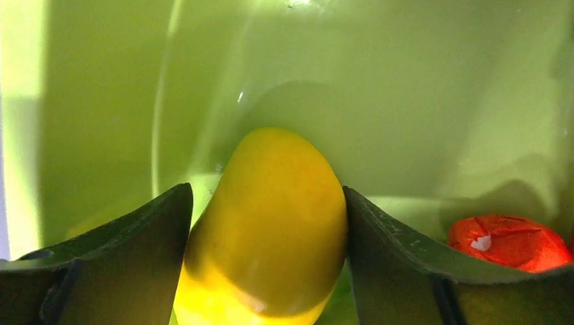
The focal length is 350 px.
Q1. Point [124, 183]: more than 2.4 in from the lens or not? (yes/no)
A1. Yes

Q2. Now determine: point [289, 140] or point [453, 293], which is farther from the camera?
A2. Between point [289, 140] and point [453, 293], the greater distance from the camera belongs to point [289, 140].

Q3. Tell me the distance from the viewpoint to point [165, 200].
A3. Measured from the camera, point [165, 200] is 4.6 in away.

